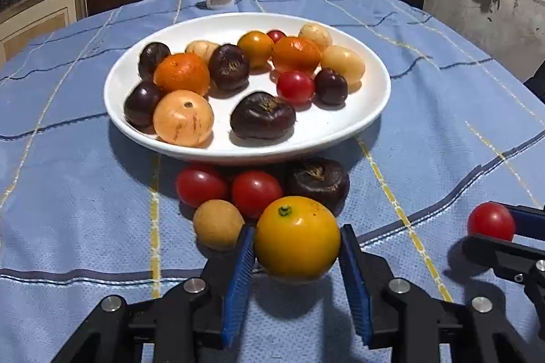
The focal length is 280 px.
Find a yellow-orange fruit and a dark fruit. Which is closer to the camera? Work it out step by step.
Yellow-orange fruit: pixel (298, 238), depth ≈ 10.5 cm
Dark fruit: pixel (318, 178), depth ≈ 16.6 cm
Depths: 10.5 < 16.6
Answer: yellow-orange fruit
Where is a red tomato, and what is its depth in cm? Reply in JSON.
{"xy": [490, 222], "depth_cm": 12.6}
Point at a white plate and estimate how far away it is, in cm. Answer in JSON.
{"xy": [359, 123], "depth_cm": 17.7}
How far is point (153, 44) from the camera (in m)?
0.219
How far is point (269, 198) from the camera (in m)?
0.151
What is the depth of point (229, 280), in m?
0.083
